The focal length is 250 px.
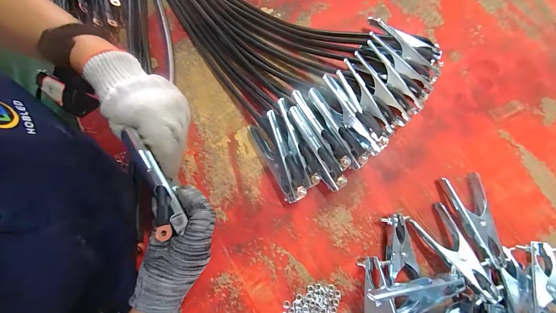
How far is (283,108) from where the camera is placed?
0.38 m

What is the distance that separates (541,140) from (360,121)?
33.3cm

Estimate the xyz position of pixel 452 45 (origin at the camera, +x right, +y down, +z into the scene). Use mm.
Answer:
(322, -206, 470)

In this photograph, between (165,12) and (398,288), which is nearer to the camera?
(398,288)

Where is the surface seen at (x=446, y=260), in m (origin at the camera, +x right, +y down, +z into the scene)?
(0.238, 0.147, 0.359)

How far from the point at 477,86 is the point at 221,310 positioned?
560 mm

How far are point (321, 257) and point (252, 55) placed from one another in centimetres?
35.3

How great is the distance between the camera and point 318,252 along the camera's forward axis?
381 millimetres

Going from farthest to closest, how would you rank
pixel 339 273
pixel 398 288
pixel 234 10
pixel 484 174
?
pixel 234 10, pixel 484 174, pixel 339 273, pixel 398 288

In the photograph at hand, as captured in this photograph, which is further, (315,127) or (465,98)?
(465,98)

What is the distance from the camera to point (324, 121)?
0.38m

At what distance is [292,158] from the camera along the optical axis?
0.38 m

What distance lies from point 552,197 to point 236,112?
0.53 metres

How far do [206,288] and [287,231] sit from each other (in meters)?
0.14

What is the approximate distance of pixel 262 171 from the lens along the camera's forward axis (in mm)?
410

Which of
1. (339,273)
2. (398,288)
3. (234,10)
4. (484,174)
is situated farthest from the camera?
(234,10)

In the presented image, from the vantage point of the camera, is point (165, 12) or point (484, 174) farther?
point (165, 12)

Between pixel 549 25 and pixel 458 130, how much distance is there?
29.2 centimetres

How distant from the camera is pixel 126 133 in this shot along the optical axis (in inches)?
10.71

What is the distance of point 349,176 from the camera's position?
40.5 cm

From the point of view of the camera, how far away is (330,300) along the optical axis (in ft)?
1.20

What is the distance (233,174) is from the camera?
1.336 feet

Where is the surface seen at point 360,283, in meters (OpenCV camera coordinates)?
(0.122, 0.187, 0.376)
